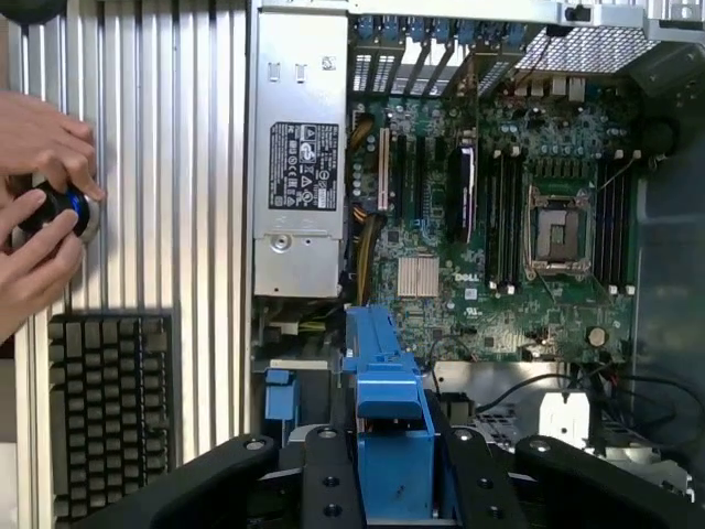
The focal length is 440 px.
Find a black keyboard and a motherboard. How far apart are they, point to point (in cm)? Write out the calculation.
Black keyboard: pixel (108, 374), depth ~ 45.3 cm
Motherboard: pixel (505, 254), depth ~ 47.0 cm
Difference across the image ~ 44.2 cm
Depth difference = 47.0 - 45.3 = 1.7 cm
Distance = sqrt(difference across the image**2 + depth difference**2) = sqrt(44.2**2 + 1.7**2) = 44.2 cm
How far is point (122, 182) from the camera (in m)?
0.483
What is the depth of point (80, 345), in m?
0.453
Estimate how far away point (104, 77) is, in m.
0.479
